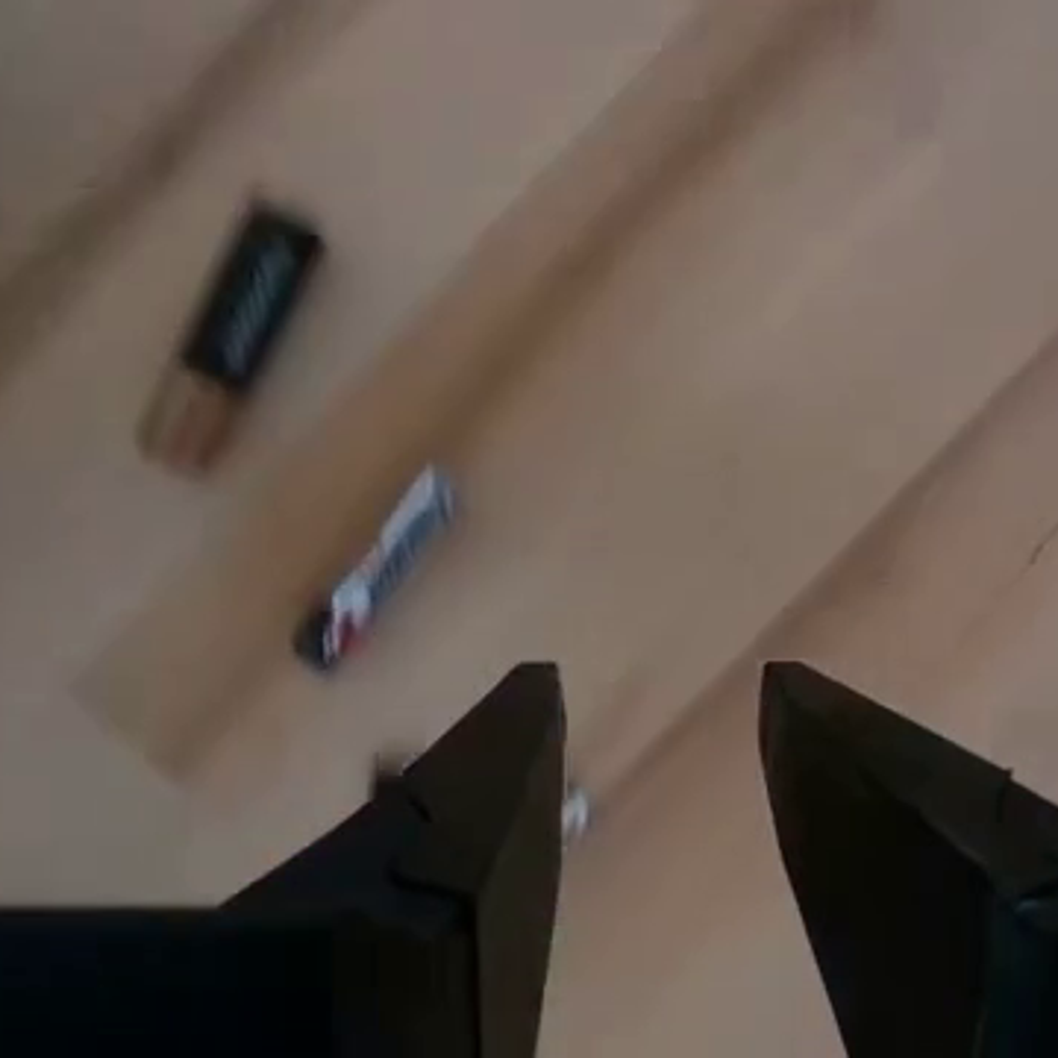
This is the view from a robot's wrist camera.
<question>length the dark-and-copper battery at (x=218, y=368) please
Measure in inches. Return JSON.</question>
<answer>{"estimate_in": 2}</answer>
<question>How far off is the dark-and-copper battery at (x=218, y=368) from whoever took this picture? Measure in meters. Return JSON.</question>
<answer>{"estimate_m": 0.16}</answer>
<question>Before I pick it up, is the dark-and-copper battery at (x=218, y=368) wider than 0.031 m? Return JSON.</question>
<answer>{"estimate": false}</answer>
